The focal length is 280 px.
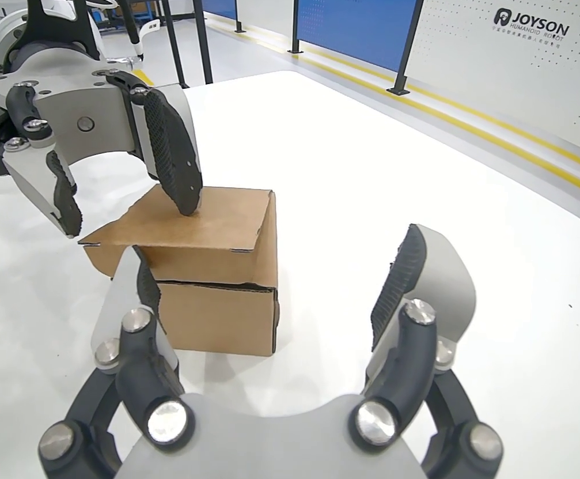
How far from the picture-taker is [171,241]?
123mm

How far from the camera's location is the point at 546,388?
181 mm

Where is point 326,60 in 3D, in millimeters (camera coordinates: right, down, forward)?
(360, -1784, 2740)

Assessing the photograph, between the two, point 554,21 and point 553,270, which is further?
point 554,21

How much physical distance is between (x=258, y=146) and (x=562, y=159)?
2.032m

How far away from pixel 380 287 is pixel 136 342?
0.194 metres

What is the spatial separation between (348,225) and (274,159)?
0.143 metres

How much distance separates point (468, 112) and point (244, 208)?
2.412 meters

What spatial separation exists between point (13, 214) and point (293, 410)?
0.350 meters

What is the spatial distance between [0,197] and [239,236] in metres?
0.369

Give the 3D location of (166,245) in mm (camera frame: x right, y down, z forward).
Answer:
(-54, 4, 120)

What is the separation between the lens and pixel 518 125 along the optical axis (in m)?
1.781

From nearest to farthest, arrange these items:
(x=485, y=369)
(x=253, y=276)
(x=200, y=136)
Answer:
(x=253, y=276) → (x=485, y=369) → (x=200, y=136)

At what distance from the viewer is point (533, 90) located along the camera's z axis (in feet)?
5.059

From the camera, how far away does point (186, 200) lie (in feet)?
0.498

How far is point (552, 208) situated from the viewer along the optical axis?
303 mm

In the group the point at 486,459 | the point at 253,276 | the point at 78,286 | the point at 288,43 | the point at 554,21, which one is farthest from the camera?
the point at 288,43

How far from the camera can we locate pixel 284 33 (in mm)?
2942

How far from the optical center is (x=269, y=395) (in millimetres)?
179

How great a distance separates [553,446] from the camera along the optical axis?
0.522ft

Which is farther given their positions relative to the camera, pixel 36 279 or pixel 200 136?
pixel 200 136

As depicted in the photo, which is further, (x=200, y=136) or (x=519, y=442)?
(x=200, y=136)

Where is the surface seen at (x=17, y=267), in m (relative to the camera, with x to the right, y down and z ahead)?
(-0.245, 0.027, 0.240)
